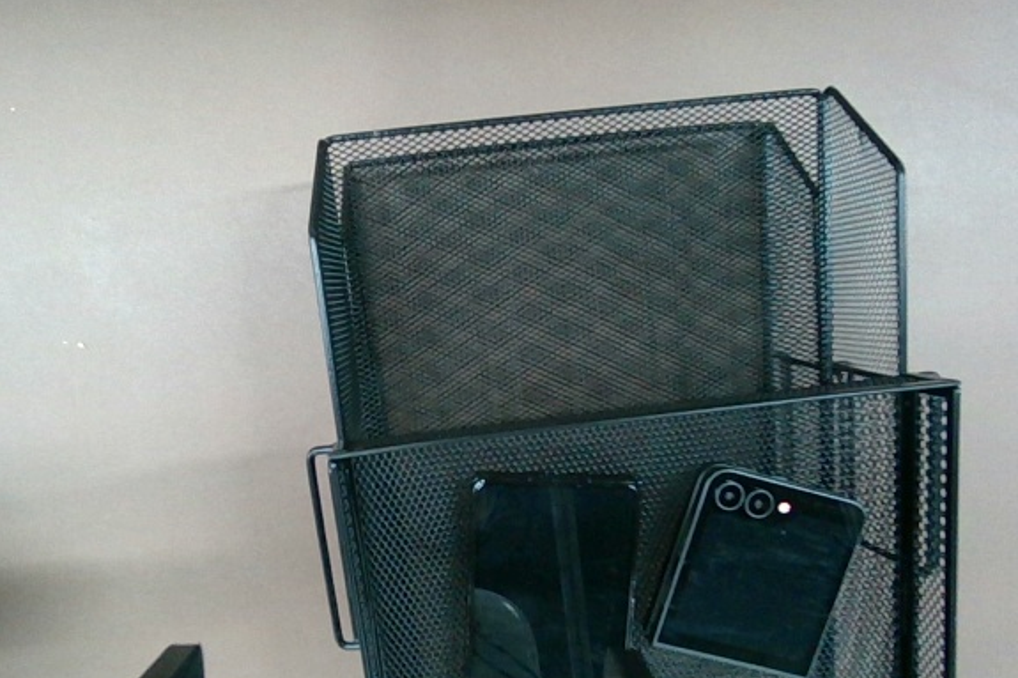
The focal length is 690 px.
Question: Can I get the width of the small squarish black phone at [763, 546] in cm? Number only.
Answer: 7.1

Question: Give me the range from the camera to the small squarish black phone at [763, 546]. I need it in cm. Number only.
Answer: 28.2

